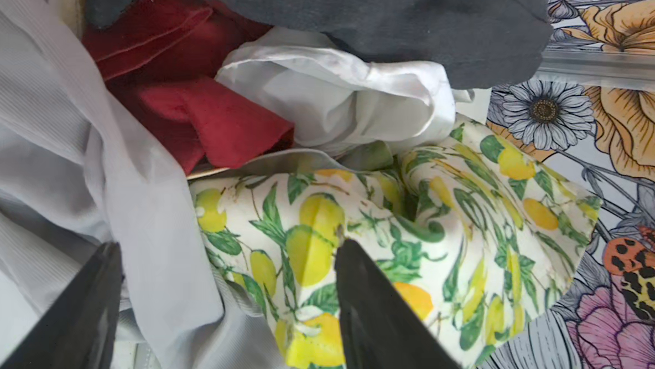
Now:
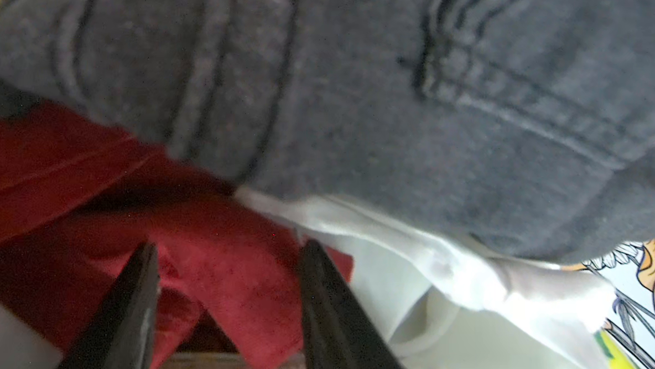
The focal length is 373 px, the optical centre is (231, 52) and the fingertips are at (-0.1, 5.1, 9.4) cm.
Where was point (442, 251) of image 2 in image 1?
[333, 55]
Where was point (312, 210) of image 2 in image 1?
[263, 51]
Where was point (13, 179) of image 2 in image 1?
[113, 46]
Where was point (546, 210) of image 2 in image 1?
[358, 8]
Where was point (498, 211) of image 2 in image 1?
[337, 14]
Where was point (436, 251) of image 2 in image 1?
[329, 55]
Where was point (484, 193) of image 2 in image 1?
[328, 8]
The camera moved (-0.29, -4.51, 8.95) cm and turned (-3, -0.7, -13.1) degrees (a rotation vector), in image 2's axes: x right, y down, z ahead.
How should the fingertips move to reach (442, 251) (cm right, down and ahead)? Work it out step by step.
In image 1: (333, 55)
Lens distortion: small
Corrected for the turn = (333, 55) rotated by (3, 0.7, 13.1) degrees = (337, 59)
Shift in y = 59 − 251 = -192 px
Pixels from centre = 59 − 52 = 7 px
Depth = (focal length × move down − pixels from centre × move ahead) ÷ shift = (373 × (-4.51) − 7 × 8.95) ÷ (-192) = (-1682.23 − 62.65) ÷ (-192) = -1744.88 ÷ (-192) = 9.1 cm
Right of the camera ≈ 5.2 cm
Down from the camera ≈ 4.5 cm
Offset = (right, down, depth) − fingertips = (5.2, 4.5, 9.1) − (-0.1, 5.1, 9.4) = (5.3, -0.6, -0.3) cm
Is that point where the fingertips would close? no
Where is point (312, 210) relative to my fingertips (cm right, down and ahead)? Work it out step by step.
In image 1: (263, 51)
Lens distortion: small
Corrected for the turn = (263, 51) rotated by (3, 0.7, 13.1) degrees = (269, 39)
Shift in y = 39 − 210 = -171 px
Pixels from centre = 39 − 52 = -13 px
Depth = (focal length × move down − pixels from centre × move ahead) ÷ shift = (373 × (-4.51) − (-13) × 8.95) ÷ (-171) = (-1682.23 − (-116.35)) ÷ (-171) = -1565.88 ÷ (-171) = 9.2 cm
Right of the camera ≈ 2.0 cm
Down from the camera ≈ 3.6 cm
Offset = (right, down, depth) − fingertips = (2.0, 3.6, 9.2) − (-0.1, 5.1, 9.4) = (2.1, -1.5, -0.2) cm
Is that point where the fingertips would close? maybe
